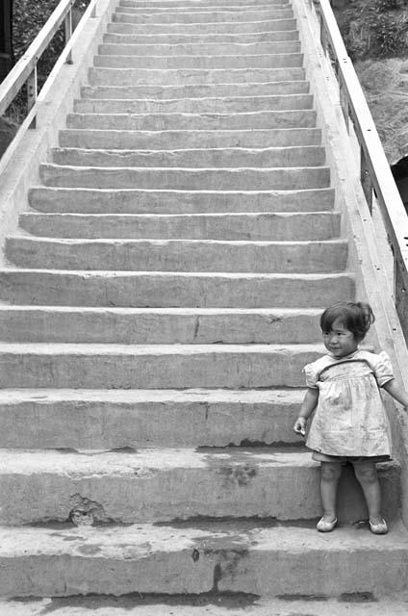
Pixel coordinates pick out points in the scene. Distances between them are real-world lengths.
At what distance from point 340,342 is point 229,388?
865 mm

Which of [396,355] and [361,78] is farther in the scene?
[361,78]

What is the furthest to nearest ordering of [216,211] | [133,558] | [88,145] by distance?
[88,145] > [216,211] > [133,558]

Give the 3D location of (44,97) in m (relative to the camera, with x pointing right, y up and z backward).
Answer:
(-1.23, 1.62, -6.50)

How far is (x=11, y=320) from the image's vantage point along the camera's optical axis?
14.5 feet

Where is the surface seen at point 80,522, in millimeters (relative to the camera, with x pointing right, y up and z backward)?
(-506, -876, -3449)

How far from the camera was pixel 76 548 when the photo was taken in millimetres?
3219

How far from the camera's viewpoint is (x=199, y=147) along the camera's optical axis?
6.46 metres

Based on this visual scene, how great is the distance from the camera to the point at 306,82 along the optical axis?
7.48 m

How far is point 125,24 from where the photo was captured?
9422mm

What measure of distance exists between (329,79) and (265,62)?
4.82ft

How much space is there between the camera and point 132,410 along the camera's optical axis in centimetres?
381

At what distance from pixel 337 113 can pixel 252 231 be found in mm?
1611

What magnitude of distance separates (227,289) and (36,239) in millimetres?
1240

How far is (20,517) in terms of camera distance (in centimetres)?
345

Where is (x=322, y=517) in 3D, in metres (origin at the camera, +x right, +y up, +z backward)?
(0.48, -0.85, -3.43)

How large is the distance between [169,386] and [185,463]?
0.61m

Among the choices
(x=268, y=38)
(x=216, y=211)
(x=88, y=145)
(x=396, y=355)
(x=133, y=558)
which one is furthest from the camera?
(x=268, y=38)

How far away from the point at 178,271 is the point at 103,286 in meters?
0.48

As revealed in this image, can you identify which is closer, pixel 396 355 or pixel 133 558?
pixel 133 558

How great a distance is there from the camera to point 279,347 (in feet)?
13.7

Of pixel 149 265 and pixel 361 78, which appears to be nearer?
pixel 149 265

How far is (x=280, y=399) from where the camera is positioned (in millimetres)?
3861
